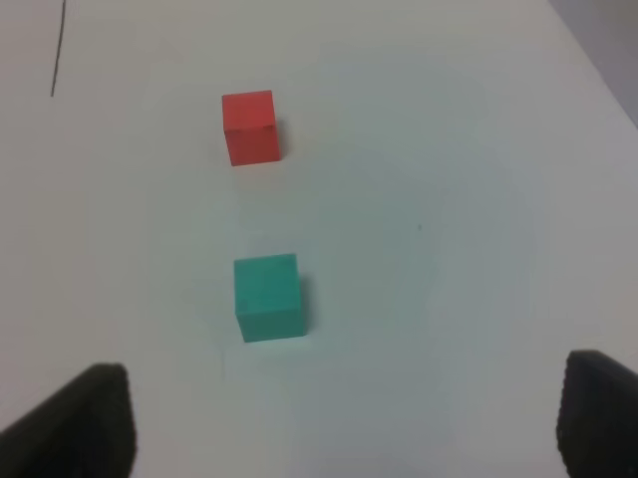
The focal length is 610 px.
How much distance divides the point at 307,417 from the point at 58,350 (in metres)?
0.16

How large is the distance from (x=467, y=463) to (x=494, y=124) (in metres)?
0.29

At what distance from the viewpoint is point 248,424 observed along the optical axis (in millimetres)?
358

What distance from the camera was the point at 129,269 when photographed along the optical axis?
425mm

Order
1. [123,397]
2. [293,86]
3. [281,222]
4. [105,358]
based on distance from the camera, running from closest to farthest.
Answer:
[123,397], [105,358], [281,222], [293,86]

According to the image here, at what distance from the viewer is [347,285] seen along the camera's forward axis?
418 mm

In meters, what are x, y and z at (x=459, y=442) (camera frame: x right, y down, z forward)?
(0.079, 0.117, 0.353)

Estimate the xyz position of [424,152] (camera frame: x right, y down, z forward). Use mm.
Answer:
(84, -71, 497)

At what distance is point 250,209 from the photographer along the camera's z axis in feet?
1.50

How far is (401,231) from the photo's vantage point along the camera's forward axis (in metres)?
0.45

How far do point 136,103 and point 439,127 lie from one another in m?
0.26

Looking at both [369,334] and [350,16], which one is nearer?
[369,334]

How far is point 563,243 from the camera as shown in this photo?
17.38 inches

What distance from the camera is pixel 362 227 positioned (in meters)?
0.45

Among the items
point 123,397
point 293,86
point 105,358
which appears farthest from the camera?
point 293,86

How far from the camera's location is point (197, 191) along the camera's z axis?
47.0 cm

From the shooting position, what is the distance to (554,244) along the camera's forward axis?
44.1cm

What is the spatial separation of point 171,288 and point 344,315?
11.9 cm

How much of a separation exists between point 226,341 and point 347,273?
0.10 m

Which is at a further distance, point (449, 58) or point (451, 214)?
point (449, 58)

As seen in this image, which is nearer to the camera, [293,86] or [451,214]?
[451,214]

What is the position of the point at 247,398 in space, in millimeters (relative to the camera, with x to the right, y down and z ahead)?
(-44, 96, 368)

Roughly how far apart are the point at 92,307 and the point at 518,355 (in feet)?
0.91
